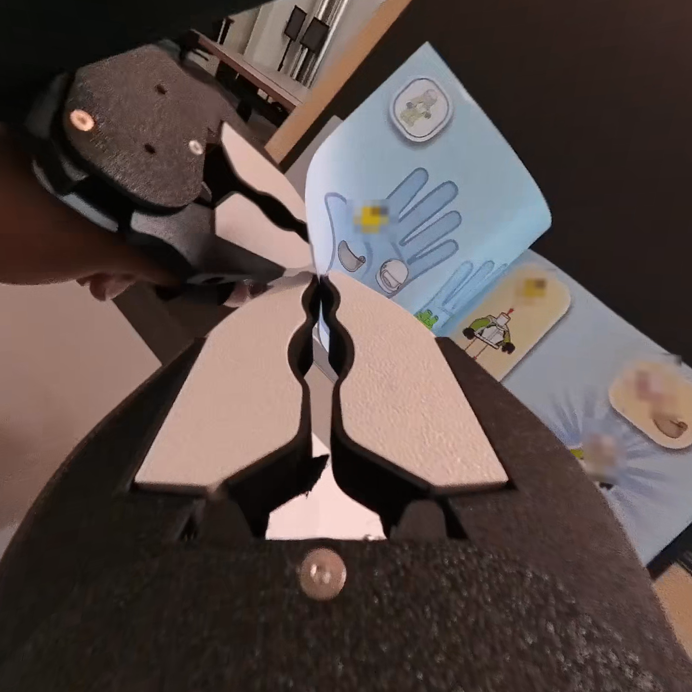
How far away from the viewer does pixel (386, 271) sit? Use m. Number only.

0.150

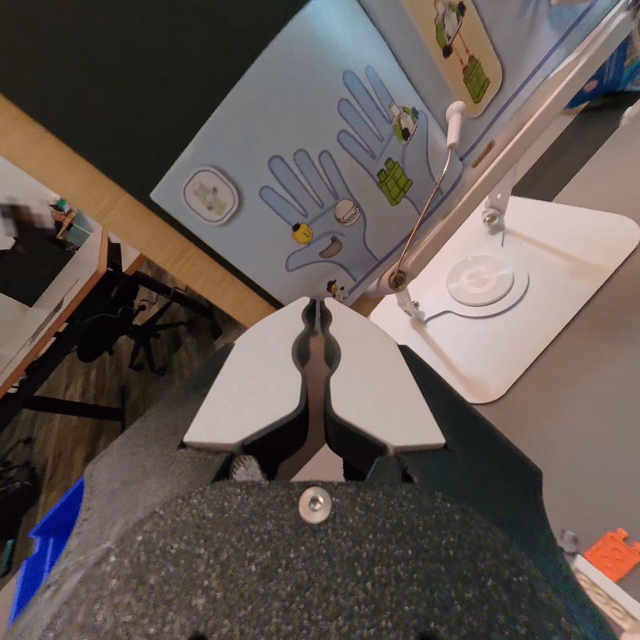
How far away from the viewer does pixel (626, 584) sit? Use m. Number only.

0.168

